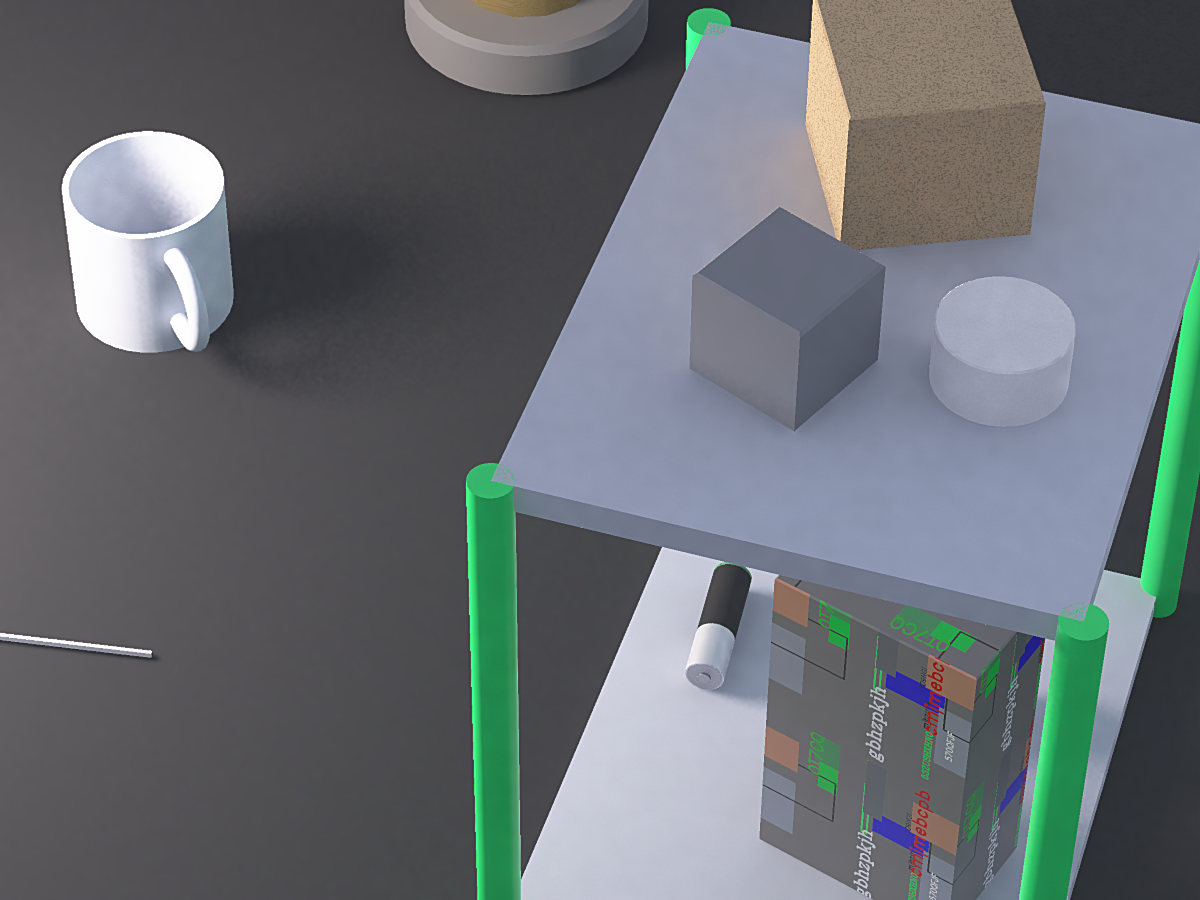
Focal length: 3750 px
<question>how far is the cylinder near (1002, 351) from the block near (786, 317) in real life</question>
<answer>It's about 0.09 metres.</answer>
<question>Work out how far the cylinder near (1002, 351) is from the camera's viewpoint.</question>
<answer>Maybe 1.43 metres.</answer>
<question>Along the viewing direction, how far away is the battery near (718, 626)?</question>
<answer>I'd say 1.72 metres.</answer>
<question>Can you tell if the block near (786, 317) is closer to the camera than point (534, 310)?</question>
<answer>yes</answer>
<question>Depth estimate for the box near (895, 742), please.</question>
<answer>Maybe 1.56 metres.</answer>
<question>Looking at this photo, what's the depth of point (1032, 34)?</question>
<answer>The camera is 3.10 metres from point (1032, 34).</answer>
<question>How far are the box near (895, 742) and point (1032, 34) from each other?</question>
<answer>It comes to 1.63 metres.</answer>
